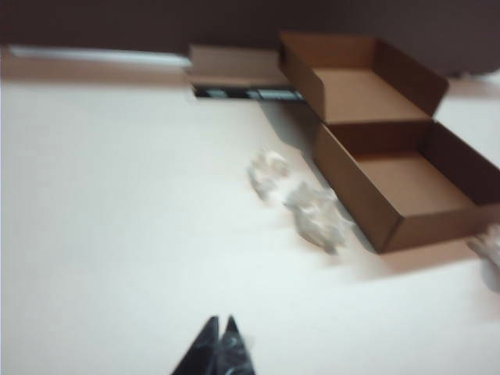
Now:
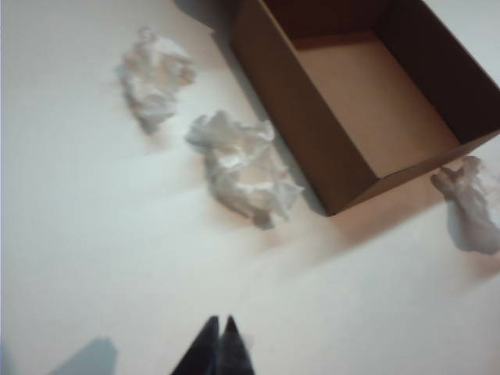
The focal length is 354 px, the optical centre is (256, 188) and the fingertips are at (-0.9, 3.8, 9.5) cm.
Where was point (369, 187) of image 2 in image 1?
[398, 224]
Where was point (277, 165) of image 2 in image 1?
[340, 217]
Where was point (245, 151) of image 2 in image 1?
[318, 206]
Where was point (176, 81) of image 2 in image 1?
[279, 174]
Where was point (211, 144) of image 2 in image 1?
[298, 204]
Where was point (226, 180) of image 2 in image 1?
[305, 219]
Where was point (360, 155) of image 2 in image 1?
[389, 203]
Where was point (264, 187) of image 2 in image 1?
[330, 224]
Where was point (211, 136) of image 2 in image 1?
[298, 200]
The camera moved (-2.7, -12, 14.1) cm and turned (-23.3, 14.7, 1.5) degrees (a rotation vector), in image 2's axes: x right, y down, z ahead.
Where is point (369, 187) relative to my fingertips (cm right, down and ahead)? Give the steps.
Same point in image 1: (398, 224)
Lens distortion: small
Corrected for the turn = (398, 224) rotated by (23.3, -14.7, -1.5) degrees = (302, 76)
Disparity in y = 76 - 187 = -111 px
Pixels from centre = 76 - 188 = -112 px
Depth = (focal length * move down - pixels from centre * move ahead) / disparity = (354 * (-12) - (-112) * 14.1) / (-111) = (-4248 - (-1579.2)) / (-111) = -2668.8 / (-111) = 24.0 cm
Right of the camera = (x - centre x) * depth / focal length = (369 - 256) * 24.0 / 354 = 7.7 cm
Down from the camera = (y - centre y) * depth / focal length = (187 - 188) * 24.0 / 354 = -0.1 cm
Offset = (right, down, depth) - fingertips = (7.7, -0.1, 24.0) - (-0.9, 3.8, 9.5) = (8.6, -3.9, 14.5) cm
Between the fingers? no
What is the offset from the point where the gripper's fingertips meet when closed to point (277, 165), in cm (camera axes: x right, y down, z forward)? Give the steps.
Same point in image 1: (340, 217)
Lens distortion: small
Corrected for the turn = (340, 217) rotated by (23.3, -14.7, -1.5) degrees = (247, 68)
Disparity in y = 68 - 165 = -97 px
Pixels from centre = 68 - 188 = -120 px
Depth = (focal length * move down - pixels from centre * move ahead) / disparity = (354 * (-12) - (-120) * 14.1) / (-97) = (-4248 - (-1692)) / (-97) = -2556 / (-97) = 26.4 cm
Right of the camera = (x - centre x) * depth / focal length = (277 - 256) * 26.4 / 354 = 1.6 cm
Down from the camera = (y - centre y) * depth / focal length = (165 - 188) * 26.4 / 354 = -1.7 cm
Offset = (right, down, depth) - fingertips = (1.6, -1.7, 26.4) - (-0.9, 3.8, 9.5) = (2.5, -5.5, 16.9) cm
Between the fingers? no
